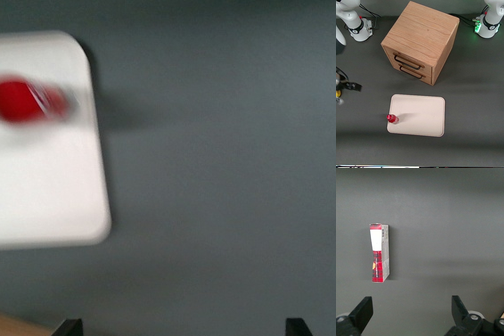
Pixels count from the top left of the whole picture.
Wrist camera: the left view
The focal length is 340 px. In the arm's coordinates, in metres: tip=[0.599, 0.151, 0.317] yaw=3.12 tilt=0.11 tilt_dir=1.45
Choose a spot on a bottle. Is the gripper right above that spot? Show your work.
Bottle: pixel (6, 98)
Where the gripper would land: (198, 190)
Offset right in the picture ≈ -0.173 m
Offset up in the picture ≈ 0.117 m
Picture right, in the arm's axes = (cos(yaw), sin(yaw)) = (cos(3.12), sin(3.12)) = (-1.000, 0.022)
Picture up, in the arm's axes = (-sin(yaw), cos(yaw)) = (-0.022, -1.000)
Move = offset right × picture right + offset up × picture up = -0.173 × (-1.000, 0.022) + 0.117 × (-0.022, -1.000) = (0.170, -0.121) m
Goal = tip + move = (0.599, 0.151) + (0.170, -0.121) = (0.769, 0.030) m
Distance to move = √(0.170² + (-0.121)²) = 0.209 m
Lined up (within 0.02 m)? 0.209 ≥ 0.02, so no
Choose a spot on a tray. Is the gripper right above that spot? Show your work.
Tray: pixel (11, 199)
Where the gripper would land: (198, 190)
Offset right in the picture ≈ -0.259 m
Offset up in the picture ≈ -0.006 m
Picture right, in the arm's axes = (cos(yaw), sin(yaw)) = (cos(3.12), sin(3.12)) = (-1.000, 0.022)
Picture up, in the arm's axes = (-sin(yaw), cos(yaw)) = (-0.022, -1.000)
Move = offset right × picture right + offset up × picture up = -0.259 × (-1.000, 0.022) + (-0.006) × (-0.022, -1.000) = (0.259, 0.000) m
Goal = tip + move = (0.599, 0.151) + (0.259, 0.000) = (0.858, 0.151) m
Distance to move = √(0.259² + 0.000²) = 0.259 m
Lined up (within 0.02 m)? 0.259 ≥ 0.02, so no
